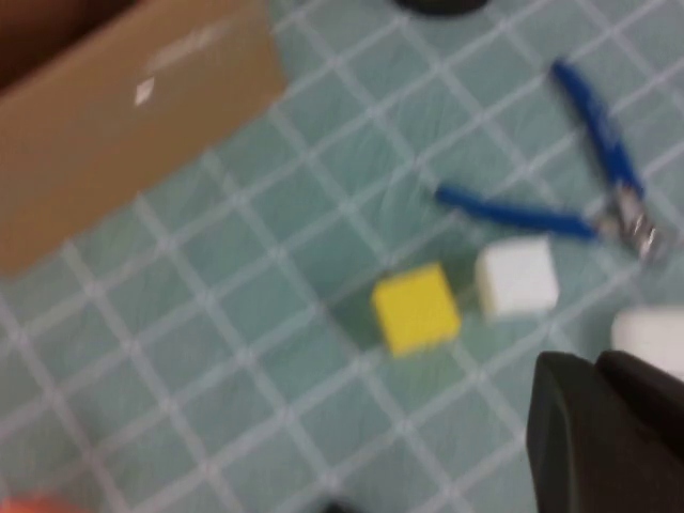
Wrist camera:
the yellow block @ <418, 308> z-depth (centimetres): 31.2
pixel <574, 403> vs pixel <264, 189> nearer: pixel <574, 403>
pixel <143, 297> z-depth (centimetres): 35.8
pixel <175, 417> z distance from camera (centimetres): 34.2
far object pixel <75, 123> vs pixel <145, 356>: pixel <145, 356>
